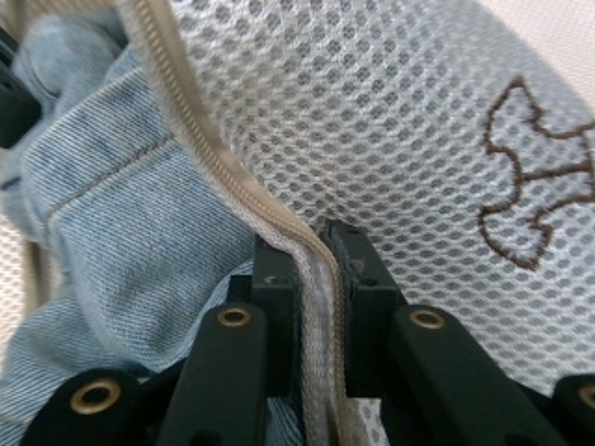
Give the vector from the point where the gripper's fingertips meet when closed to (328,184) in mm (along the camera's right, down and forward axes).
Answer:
(9, -18, 6)

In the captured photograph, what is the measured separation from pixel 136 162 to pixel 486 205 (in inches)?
4.11

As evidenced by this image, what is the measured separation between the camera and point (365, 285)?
79 millimetres

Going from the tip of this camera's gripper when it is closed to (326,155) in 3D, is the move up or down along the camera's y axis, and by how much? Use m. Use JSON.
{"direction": "up", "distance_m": 0.025}

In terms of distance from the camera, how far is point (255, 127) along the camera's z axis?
10.3 cm

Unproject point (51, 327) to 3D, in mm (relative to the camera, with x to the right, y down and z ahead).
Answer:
(-75, 32, 117)

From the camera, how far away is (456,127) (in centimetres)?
12.1

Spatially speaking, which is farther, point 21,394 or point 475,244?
point 475,244

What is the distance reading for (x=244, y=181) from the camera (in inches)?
3.61

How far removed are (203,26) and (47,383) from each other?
0.10 metres

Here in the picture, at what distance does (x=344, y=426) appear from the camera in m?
0.09

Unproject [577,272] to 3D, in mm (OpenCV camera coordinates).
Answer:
(82, 15, 126)

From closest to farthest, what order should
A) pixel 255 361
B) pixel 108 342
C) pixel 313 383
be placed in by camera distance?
pixel 255 361 < pixel 313 383 < pixel 108 342

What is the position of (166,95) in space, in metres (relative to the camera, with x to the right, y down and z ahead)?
(-0.028, -0.027, 0.084)

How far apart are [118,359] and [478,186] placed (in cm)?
11.7

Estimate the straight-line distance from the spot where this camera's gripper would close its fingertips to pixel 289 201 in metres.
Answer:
0.01

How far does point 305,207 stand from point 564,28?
23.0cm

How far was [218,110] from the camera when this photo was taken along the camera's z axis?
0.304 ft

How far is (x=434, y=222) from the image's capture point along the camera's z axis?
127 millimetres

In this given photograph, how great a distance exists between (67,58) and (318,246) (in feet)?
0.31

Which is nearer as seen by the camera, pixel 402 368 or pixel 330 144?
pixel 402 368

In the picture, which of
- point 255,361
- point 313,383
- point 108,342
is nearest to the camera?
point 255,361

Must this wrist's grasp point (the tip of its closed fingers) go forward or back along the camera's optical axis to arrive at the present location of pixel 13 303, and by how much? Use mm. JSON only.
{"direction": "forward", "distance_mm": 43}

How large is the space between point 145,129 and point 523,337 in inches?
5.25

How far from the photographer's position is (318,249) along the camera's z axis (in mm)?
90

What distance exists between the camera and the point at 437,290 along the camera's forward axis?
13.5 centimetres

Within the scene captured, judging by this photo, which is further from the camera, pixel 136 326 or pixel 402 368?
pixel 136 326
